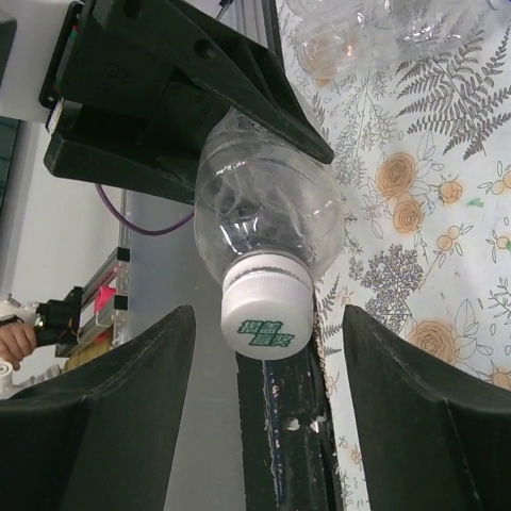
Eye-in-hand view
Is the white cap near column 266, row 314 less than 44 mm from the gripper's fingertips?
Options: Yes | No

Yes

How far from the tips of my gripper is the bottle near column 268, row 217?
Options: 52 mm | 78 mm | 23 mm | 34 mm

34 mm

